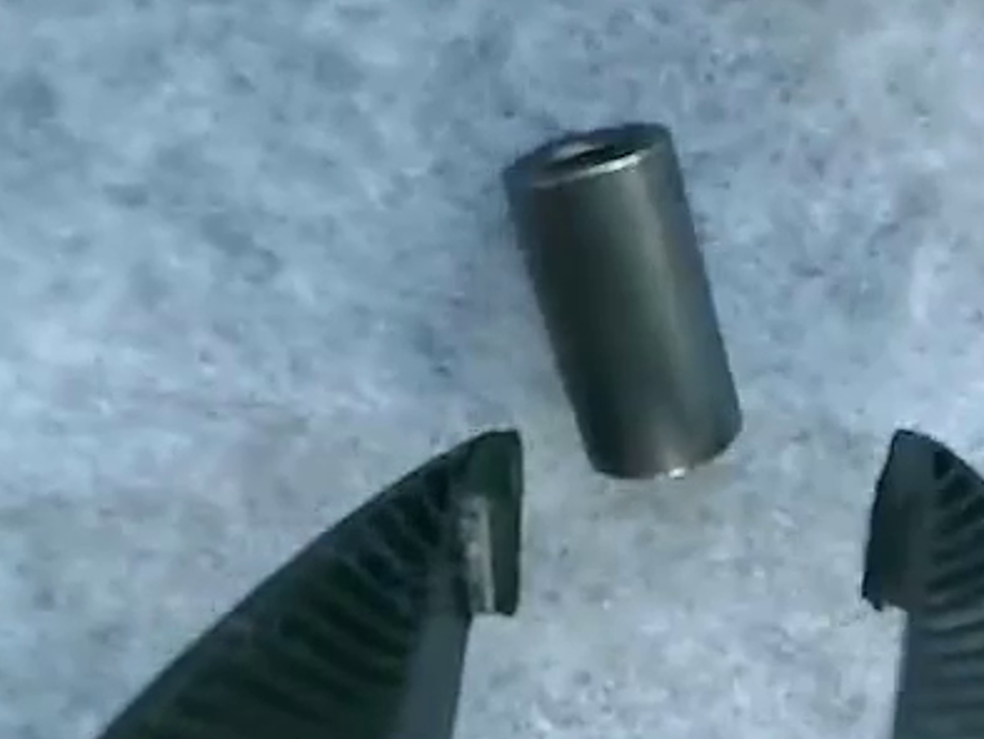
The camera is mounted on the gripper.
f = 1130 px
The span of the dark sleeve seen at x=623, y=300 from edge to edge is 0.02 meters.
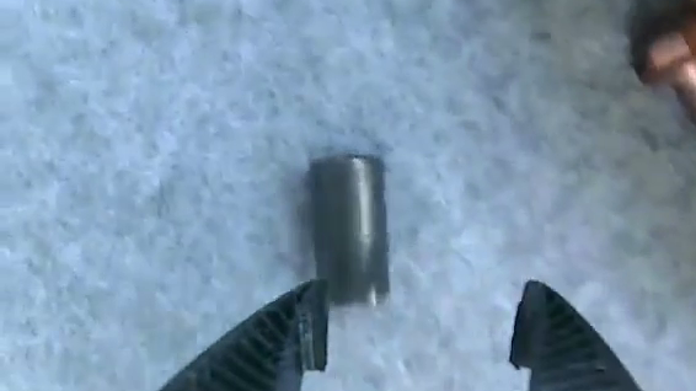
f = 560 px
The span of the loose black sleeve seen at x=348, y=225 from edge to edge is 0.02 meters.
